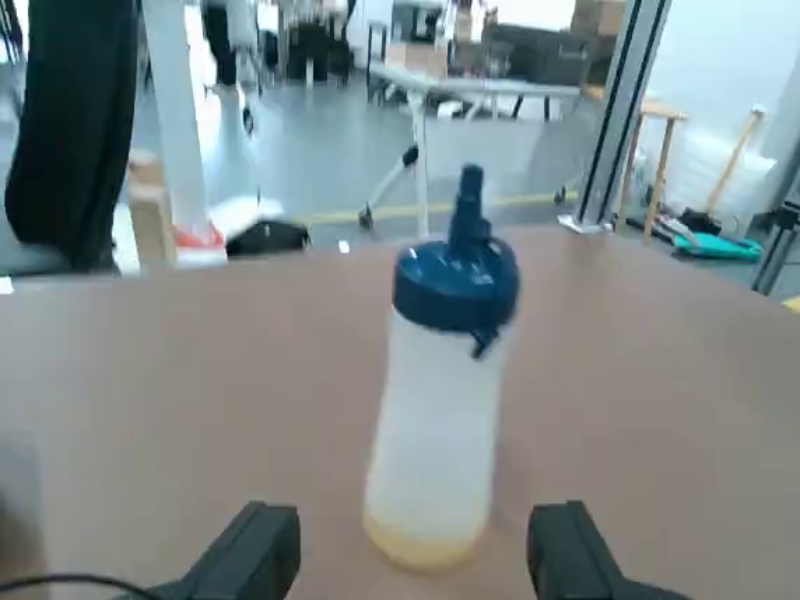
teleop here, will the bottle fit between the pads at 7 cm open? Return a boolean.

true

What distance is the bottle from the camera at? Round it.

26 cm

